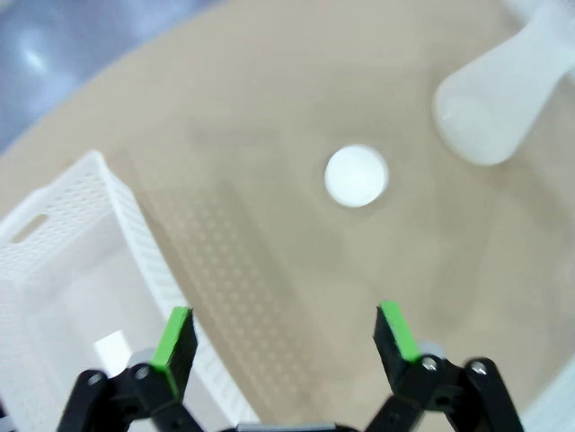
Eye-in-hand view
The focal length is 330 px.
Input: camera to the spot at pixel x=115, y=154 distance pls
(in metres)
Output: 0.30 meters
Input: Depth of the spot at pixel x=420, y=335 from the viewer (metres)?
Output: 0.27 meters
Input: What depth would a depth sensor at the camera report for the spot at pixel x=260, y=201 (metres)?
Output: 0.29 meters
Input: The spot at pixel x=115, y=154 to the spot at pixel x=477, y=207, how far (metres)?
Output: 0.37 meters
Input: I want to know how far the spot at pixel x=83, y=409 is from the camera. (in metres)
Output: 0.07 meters
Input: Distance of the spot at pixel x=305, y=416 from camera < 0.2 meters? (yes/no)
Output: no
